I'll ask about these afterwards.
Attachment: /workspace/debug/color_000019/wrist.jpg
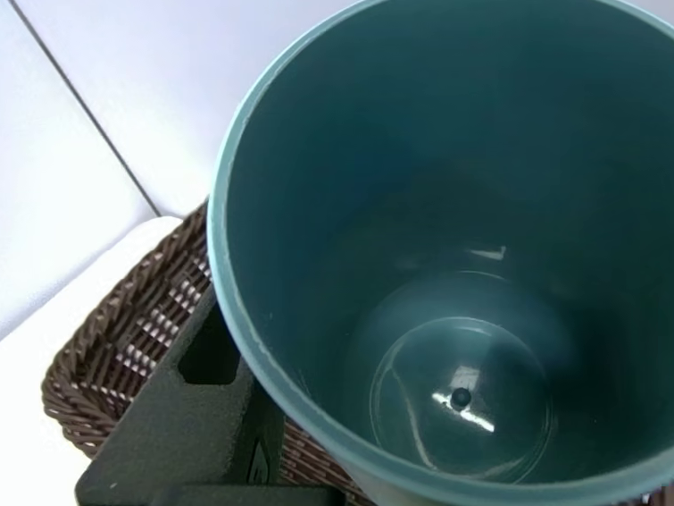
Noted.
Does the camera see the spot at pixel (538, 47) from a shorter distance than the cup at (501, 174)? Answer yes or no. yes
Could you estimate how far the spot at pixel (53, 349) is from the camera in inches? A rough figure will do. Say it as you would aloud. twenty inches
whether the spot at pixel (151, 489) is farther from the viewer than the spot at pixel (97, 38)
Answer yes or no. no
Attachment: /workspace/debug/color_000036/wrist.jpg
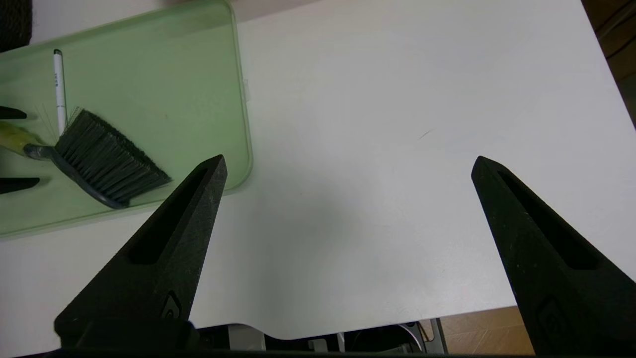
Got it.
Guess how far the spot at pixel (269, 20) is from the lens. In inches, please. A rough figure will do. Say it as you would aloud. sixteen inches
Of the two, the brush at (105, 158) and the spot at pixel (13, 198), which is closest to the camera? the brush at (105, 158)
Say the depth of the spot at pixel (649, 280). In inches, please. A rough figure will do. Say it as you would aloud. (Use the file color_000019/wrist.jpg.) four inches
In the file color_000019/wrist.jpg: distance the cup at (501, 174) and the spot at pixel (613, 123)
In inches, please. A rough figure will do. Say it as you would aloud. one inch
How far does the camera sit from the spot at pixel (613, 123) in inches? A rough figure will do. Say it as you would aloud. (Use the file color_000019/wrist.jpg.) four inches
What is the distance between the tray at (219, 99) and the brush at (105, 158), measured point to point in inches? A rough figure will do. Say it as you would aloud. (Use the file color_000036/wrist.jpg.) six inches
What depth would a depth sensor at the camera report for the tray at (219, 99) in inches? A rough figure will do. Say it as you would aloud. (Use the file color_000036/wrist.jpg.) sixteen inches
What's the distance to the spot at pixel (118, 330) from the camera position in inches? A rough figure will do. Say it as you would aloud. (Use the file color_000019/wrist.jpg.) fourteen inches
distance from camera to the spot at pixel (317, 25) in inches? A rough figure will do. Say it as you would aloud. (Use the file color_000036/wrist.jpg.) sixteen inches
